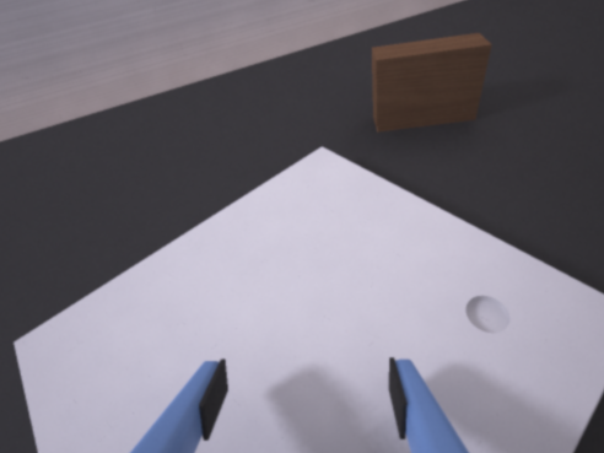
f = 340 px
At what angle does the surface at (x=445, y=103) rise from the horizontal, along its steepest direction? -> 90 degrees
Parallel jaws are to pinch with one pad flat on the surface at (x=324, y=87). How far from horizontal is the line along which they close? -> 90 degrees
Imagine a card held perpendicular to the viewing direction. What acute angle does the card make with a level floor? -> 44 degrees
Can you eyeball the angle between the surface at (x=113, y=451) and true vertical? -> 90 degrees
